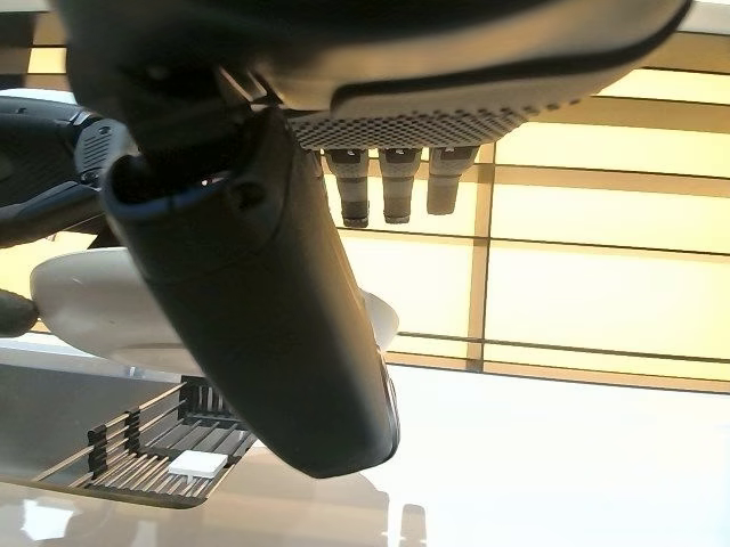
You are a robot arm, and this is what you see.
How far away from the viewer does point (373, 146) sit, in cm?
9cm from the camera.
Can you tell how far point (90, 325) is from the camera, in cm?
Its depth is about 24cm.
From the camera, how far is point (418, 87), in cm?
Looks like 6cm.
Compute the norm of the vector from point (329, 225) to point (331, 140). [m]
Around 0.03m, point to point.
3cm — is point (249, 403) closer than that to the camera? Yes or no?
no
